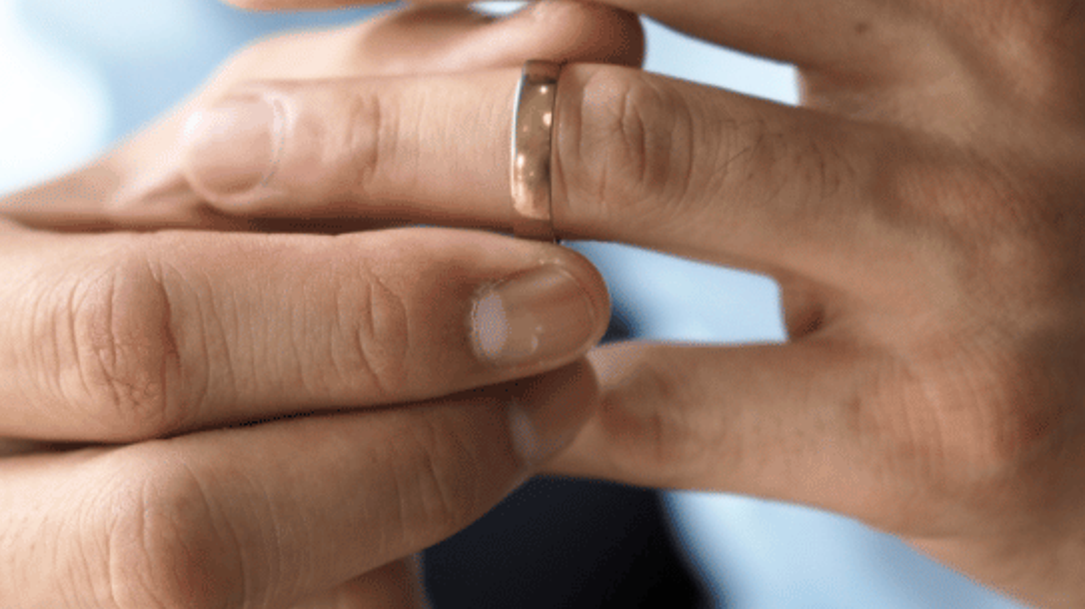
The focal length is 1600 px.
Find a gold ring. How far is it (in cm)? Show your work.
Position in the image: (532, 150)
Opposite edges: (530, 240), (536, 62)
Apparent span = sqrt((536 - 530)^2 + (240 - 62)^2) = 178 px
Real span ≈ 2.0 cm
Depth = focal length * real span / apparent span = 1600 * 2.0 / 178 = 18.0 cm
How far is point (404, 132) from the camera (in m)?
0.18
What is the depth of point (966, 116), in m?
0.19
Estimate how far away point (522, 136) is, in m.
0.18
